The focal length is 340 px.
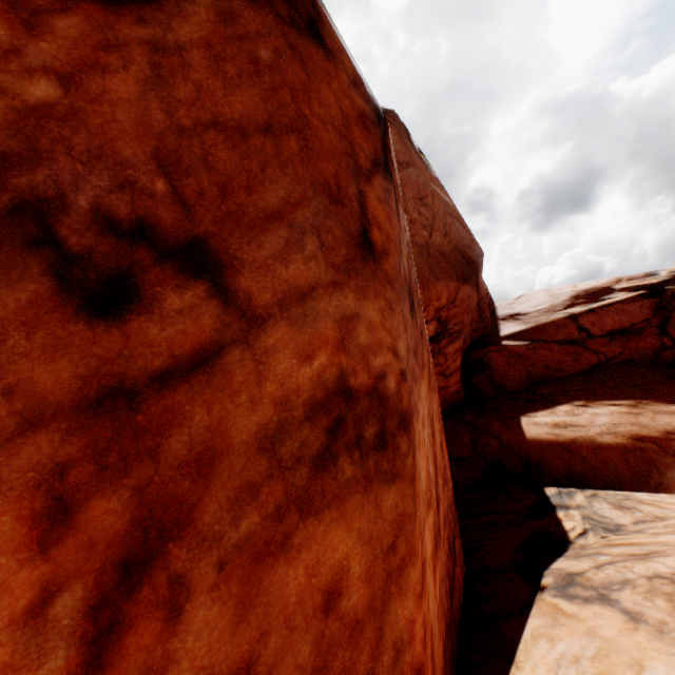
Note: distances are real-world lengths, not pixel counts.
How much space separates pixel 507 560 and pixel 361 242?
5.72 m

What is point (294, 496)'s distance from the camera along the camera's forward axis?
4.83 ft

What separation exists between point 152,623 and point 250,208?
5.40 feet

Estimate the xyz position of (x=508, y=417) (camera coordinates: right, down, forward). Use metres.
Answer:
(5.15, 2.39, 10.15)

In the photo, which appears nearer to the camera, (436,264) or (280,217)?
(280,217)

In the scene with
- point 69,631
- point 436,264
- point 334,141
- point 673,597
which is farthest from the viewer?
point 436,264

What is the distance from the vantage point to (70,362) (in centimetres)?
115

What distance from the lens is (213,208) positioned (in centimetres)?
146

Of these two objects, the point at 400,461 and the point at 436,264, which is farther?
the point at 436,264

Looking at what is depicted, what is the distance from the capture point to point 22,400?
1081mm

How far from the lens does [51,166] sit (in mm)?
1199

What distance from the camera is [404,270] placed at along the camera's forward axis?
2811mm

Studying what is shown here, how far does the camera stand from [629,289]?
12.9m

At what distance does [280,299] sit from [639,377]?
13294mm

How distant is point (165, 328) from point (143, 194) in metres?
0.54

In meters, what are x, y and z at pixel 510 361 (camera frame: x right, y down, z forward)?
(6.15, 0.84, 11.97)

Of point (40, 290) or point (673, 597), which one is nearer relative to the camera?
point (40, 290)

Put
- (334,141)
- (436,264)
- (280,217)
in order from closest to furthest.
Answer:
(280,217) < (334,141) < (436,264)

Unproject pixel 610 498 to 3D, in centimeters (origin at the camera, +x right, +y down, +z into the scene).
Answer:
(555, 328, 688)

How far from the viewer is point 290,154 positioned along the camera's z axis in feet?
5.55

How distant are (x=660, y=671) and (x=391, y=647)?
2839mm

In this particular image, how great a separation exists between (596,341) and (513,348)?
2.93 m

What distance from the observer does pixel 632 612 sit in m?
3.38
